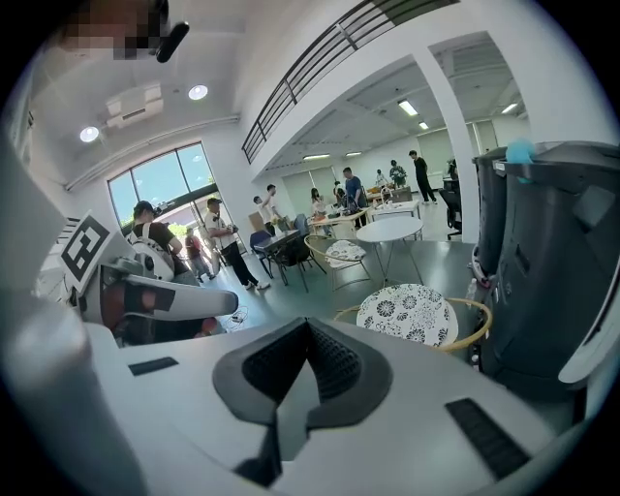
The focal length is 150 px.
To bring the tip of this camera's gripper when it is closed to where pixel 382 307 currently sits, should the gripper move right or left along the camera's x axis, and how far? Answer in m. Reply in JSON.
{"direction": "right", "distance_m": 0.363}

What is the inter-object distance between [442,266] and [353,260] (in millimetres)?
1130

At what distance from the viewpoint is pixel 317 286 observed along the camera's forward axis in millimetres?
1892

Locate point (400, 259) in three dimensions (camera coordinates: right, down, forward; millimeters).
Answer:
(1199, 177, 1736)

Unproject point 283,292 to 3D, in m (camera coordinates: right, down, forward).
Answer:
(-0.370, 0.666, 2.028)

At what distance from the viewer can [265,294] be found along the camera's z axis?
6.977 feet

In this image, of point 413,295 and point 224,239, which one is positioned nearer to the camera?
point 413,295

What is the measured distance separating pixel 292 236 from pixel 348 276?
0.934 metres

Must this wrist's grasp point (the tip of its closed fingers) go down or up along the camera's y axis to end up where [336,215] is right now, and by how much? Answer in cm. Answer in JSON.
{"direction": "up", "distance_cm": 73.5}

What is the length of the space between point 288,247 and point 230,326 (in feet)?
4.275

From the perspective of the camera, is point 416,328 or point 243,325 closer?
point 416,328

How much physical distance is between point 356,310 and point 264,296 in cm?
136.7

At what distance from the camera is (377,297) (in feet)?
2.294

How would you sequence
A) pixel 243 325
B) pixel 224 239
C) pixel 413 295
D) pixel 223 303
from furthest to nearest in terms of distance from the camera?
1. pixel 224 239
2. pixel 243 325
3. pixel 413 295
4. pixel 223 303

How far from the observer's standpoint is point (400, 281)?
1.392 meters

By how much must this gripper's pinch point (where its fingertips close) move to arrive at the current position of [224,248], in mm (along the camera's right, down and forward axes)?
(-1306, -10, 1975)

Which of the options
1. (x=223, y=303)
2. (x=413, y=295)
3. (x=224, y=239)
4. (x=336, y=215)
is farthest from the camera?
(x=336, y=215)

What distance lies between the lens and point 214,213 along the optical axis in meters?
2.007

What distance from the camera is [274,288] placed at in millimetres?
2208

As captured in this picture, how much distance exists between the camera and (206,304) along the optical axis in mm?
104

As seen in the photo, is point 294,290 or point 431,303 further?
point 294,290

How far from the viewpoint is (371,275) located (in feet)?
5.512

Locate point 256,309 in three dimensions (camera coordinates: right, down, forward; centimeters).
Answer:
(-72.1, 87.1, 183.9)

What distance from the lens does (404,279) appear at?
139.3cm

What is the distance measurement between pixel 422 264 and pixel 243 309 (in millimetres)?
2418

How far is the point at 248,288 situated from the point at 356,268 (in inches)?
73.30

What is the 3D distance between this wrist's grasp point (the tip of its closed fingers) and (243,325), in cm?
193.5
